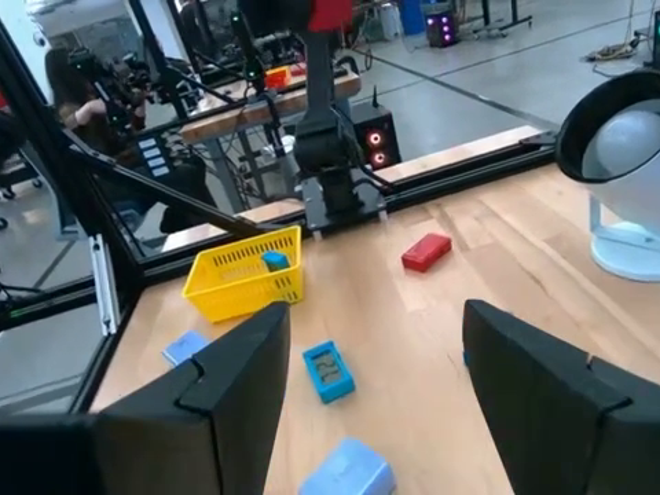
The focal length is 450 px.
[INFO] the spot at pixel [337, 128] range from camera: 64.6 cm.
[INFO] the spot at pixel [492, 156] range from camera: 75.2 cm.
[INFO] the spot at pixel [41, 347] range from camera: 231.0 cm.
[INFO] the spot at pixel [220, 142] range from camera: 197.9 cm.
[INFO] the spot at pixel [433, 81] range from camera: 460.0 cm.
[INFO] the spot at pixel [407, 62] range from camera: 532.5 cm.
